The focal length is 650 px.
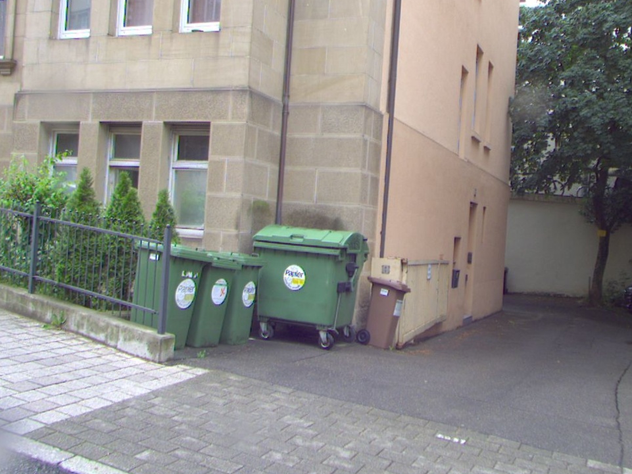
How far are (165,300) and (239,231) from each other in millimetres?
2468

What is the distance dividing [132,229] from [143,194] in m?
2.03

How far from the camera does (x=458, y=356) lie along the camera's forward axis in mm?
9746

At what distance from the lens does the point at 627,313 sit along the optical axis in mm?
22274

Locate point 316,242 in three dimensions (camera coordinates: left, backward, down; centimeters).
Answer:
(-3, -805, 6)

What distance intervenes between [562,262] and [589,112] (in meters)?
10.4

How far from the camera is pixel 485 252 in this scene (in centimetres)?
1685

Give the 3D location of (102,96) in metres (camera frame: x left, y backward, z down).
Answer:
(3.03, -9.55, -1.93)

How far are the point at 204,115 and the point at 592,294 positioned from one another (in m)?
18.0

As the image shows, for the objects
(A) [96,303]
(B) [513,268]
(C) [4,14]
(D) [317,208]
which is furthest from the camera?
(B) [513,268]

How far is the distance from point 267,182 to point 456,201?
587 cm

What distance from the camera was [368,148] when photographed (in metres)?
9.04

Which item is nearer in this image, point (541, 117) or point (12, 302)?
point (12, 302)

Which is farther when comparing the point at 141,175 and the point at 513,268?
the point at 513,268

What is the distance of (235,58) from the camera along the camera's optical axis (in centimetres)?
868

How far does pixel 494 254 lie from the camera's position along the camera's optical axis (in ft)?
59.1

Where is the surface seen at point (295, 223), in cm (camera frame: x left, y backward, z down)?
(28, -931, -18)

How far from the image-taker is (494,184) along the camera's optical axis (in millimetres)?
17447

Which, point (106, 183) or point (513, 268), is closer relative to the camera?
point (106, 183)

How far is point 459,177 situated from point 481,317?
4647mm

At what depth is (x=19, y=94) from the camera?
462 inches

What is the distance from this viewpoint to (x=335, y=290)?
802 centimetres

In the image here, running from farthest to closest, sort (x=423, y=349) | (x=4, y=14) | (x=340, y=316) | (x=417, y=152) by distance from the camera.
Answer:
(x=4, y=14)
(x=417, y=152)
(x=423, y=349)
(x=340, y=316)
